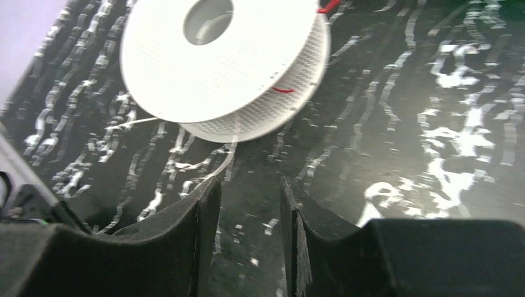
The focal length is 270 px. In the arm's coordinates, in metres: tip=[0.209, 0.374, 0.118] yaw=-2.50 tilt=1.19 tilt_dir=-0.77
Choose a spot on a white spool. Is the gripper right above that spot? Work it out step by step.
White spool: pixel (203, 86)
Spot straight below the gripper: (295, 200)
Error right in the image ≈ -0.056 m
Error up in the image ≈ 0.090 m
Image right, in the arm's axes = (cos(yaw), sin(yaw)) = (cos(-2.50), sin(-2.50)) = (-0.801, -0.598)
Image up, in the arm's axes = (-sin(yaw), cos(yaw)) = (0.598, -0.801)
Move = error right × image right + error up × image up = -0.056 × (-0.801, -0.598) + 0.090 × (0.598, -0.801) = (0.099, -0.039) m
Goal = tip + move = (0.209, 0.374) + (0.099, -0.039) = (0.308, 0.335) m
Length of the move = √(0.099² + (-0.039)²) = 0.106 m
Lined up (within 0.02 m)? 0.106 ≥ 0.02, so no
